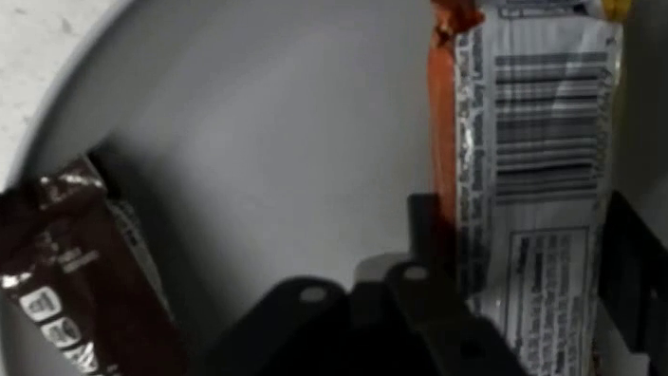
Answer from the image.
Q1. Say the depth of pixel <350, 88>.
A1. 17.9 centimeters

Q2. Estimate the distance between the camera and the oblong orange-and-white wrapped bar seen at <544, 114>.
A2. 14.2 centimeters

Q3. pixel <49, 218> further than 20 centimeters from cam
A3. no

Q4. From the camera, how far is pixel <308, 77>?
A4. 17.8 centimeters

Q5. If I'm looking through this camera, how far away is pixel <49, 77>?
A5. 17.9 centimeters

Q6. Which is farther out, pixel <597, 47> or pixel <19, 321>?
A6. pixel <19, 321>

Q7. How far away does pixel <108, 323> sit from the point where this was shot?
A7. 17.6 centimeters

